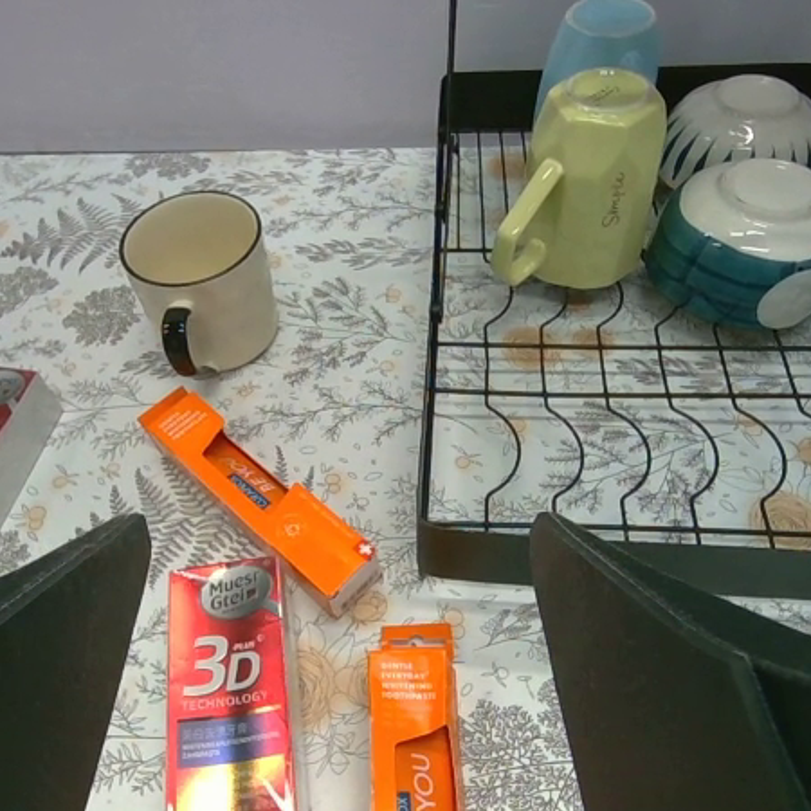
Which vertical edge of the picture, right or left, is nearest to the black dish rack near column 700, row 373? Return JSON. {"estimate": "right"}
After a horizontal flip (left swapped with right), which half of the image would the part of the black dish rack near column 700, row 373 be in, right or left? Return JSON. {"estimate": "left"}
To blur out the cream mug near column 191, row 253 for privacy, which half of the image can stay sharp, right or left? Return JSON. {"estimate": "right"}
